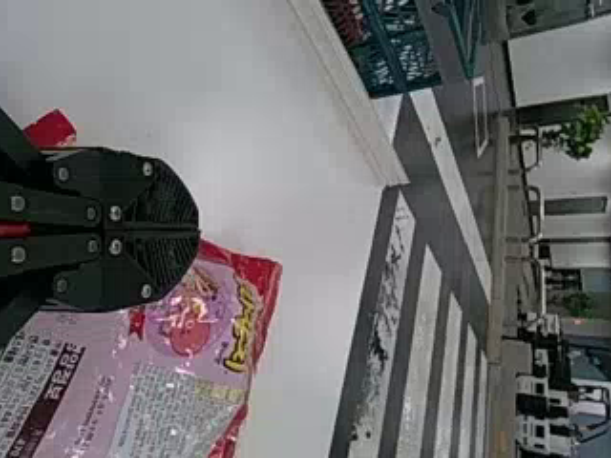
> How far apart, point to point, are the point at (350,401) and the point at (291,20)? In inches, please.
approximately 81.3 inches
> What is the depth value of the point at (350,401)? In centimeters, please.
approximately 216.1 centimeters
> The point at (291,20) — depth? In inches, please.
approximately 18.0 inches
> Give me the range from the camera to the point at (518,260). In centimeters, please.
approximately 657.7 centimeters
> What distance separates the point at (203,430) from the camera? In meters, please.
approximately 0.262 meters
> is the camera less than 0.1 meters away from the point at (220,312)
no
